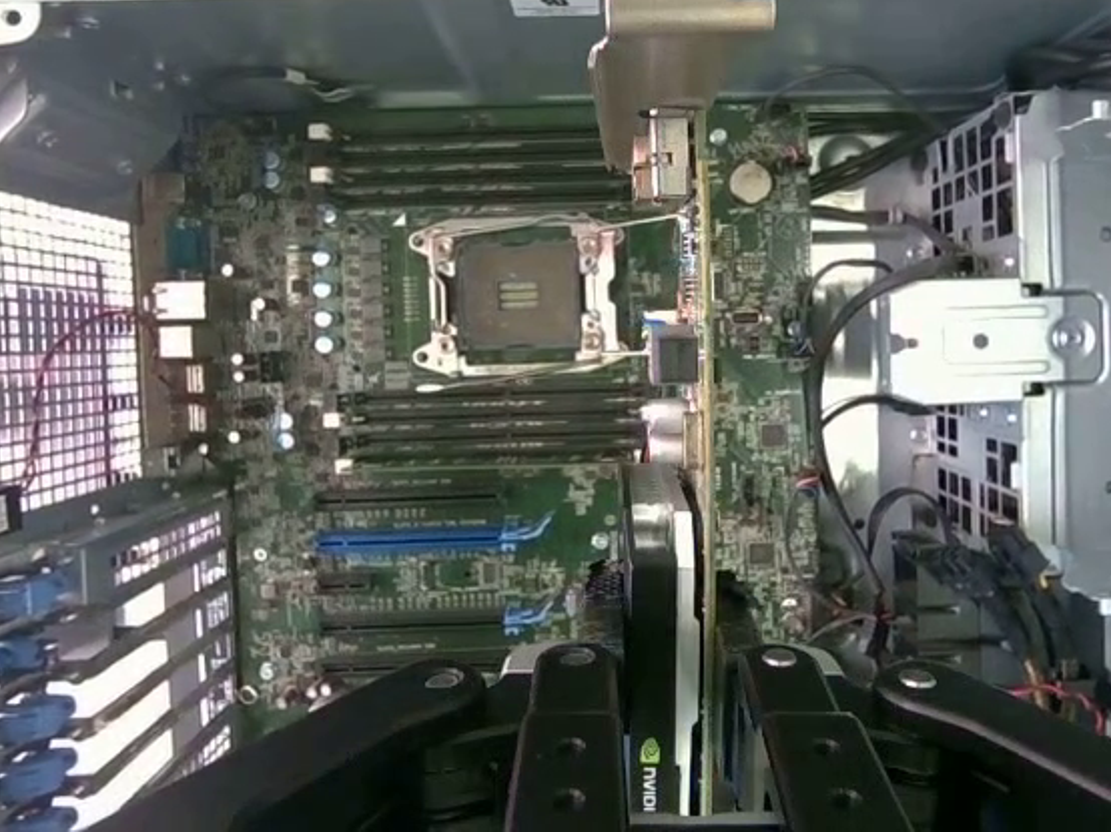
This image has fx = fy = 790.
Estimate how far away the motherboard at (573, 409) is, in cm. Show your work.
Physical size ≈ 29.2 cm
Opposite edges: (184, 425), (799, 400)
Size in pixels = √((799 − 184)² + (425 − 400)²) = 616 px
Distance from the camera = focal length × physical size / size in pixels = 790 × 29.2 / 616 = 37.4 cm
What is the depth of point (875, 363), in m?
0.401
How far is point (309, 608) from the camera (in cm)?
38.4
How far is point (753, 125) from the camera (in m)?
0.383
